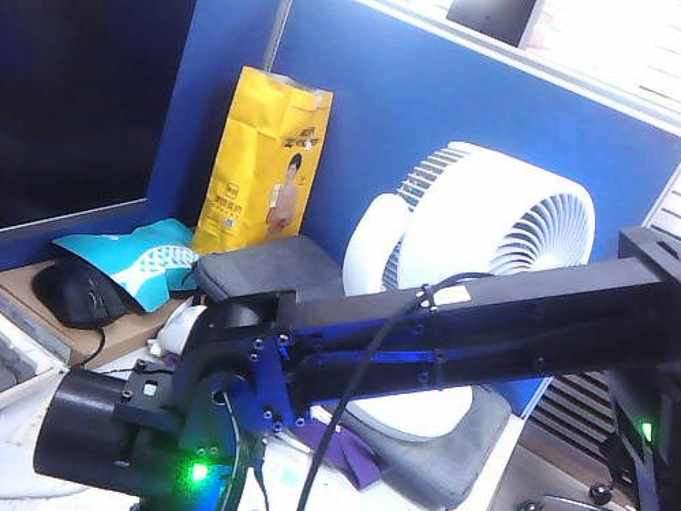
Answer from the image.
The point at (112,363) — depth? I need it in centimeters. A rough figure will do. It's roughly 70 cm from the lens.
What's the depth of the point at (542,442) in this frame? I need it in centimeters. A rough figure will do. Approximately 222 cm.
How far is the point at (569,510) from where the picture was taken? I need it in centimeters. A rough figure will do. Roughly 199 cm.
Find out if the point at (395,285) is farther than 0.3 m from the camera yes
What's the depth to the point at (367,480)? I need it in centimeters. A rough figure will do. It's 66 cm away.
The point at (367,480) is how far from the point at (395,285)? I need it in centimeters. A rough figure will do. My estimate is 21 cm.
